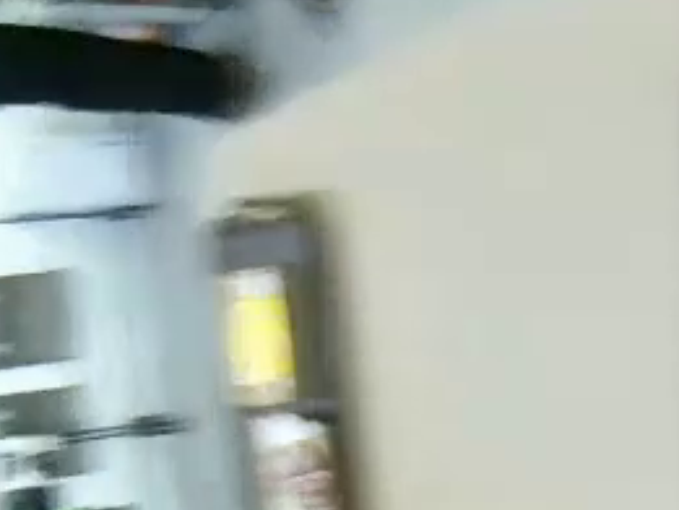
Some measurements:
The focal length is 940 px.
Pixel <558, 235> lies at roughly 23.8 in from the camera.
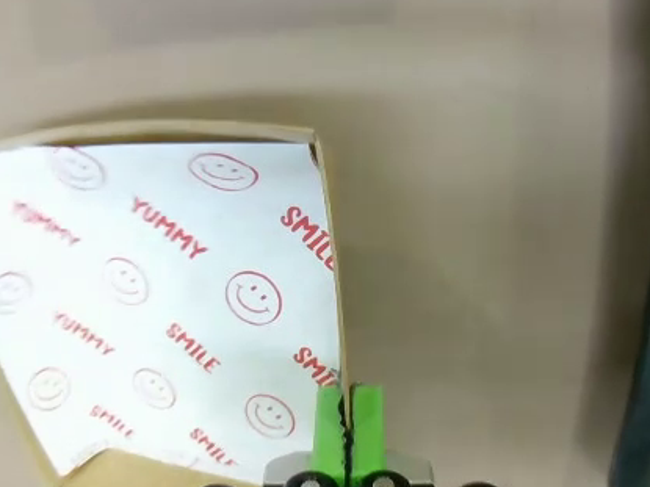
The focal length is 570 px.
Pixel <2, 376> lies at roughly 9.2 in from the camera.
